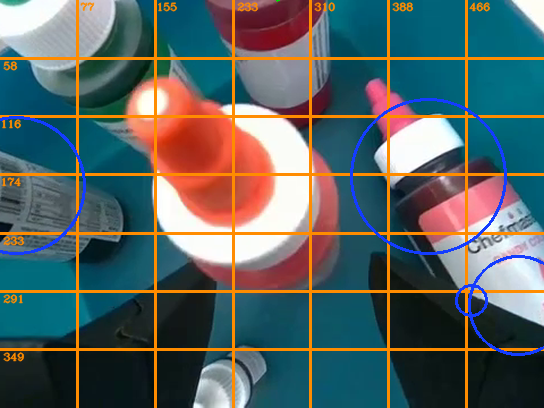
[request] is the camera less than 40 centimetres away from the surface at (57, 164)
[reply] Yes.
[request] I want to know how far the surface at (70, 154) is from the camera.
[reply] ~16.4 centimetres.
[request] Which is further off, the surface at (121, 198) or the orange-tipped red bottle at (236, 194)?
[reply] The surface at (121, 198).
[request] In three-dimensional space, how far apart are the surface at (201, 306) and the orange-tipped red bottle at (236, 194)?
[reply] ~4.5 centimetres.
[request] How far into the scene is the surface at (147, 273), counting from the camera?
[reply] ~16.1 centimetres.
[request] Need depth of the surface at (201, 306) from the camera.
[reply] ~8.8 centimetres.
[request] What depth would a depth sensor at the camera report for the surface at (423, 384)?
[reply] ~7.7 centimetres.
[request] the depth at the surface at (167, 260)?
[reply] ~16.1 centimetres.
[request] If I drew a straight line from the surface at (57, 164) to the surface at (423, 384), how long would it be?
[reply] ~16.5 centimetres.
